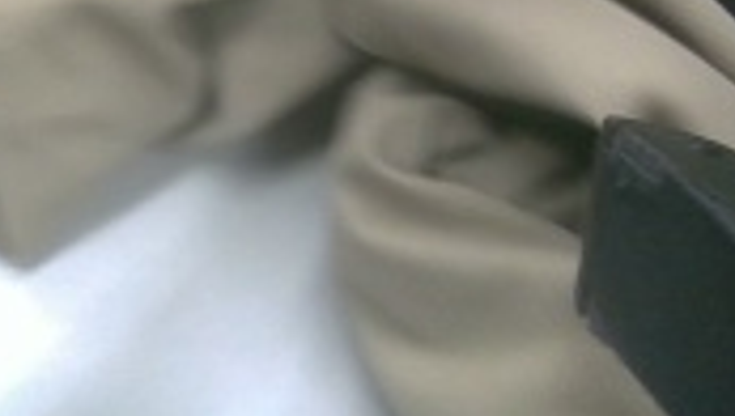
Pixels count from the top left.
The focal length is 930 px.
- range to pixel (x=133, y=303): 15.8 centimetres
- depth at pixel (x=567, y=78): 13.1 centimetres
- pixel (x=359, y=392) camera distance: 16.2 centimetres
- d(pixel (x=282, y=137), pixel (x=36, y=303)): 5.6 centimetres
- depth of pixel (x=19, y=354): 14.7 centimetres
